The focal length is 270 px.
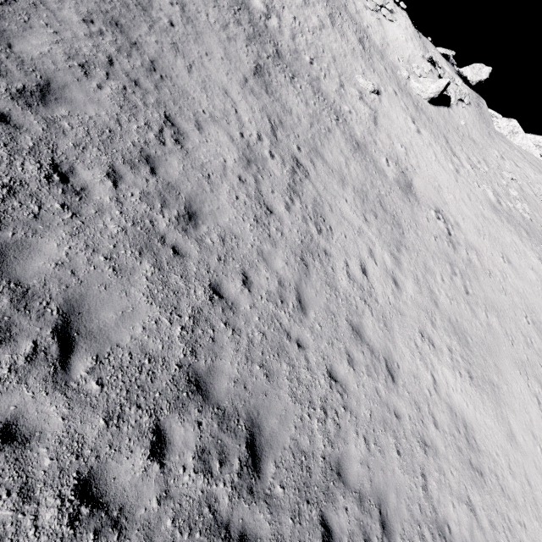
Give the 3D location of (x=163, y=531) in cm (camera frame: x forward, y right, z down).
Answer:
(413, -165, 397)

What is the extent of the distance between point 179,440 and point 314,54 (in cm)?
2316

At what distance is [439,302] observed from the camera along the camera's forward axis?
12.9m

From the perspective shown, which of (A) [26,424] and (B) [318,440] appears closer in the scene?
(A) [26,424]

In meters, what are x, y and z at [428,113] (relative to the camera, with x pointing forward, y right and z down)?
(26.47, 15.43, -15.43)

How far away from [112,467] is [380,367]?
7.90 m

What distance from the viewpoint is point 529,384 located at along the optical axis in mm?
13141

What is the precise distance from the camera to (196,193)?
780cm

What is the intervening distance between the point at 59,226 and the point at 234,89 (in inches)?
395

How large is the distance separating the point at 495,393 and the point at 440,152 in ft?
65.0

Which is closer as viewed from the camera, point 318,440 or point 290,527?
point 290,527

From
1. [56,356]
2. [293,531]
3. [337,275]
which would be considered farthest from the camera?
[337,275]

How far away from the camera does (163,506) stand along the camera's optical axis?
168 inches

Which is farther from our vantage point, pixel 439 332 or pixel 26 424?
pixel 439 332

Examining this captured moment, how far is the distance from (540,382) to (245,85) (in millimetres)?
20443

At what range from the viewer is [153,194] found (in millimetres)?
6867

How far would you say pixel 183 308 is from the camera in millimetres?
5977

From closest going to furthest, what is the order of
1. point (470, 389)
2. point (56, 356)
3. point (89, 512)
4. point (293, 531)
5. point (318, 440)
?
point (89, 512) < point (56, 356) < point (293, 531) < point (318, 440) < point (470, 389)

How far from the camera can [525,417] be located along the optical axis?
12.0 meters

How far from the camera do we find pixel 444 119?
27.8 metres

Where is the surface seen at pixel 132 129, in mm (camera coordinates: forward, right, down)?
(7391, -3776, -3845)

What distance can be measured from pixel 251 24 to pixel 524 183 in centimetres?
3174

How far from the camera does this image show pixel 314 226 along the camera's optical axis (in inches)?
423
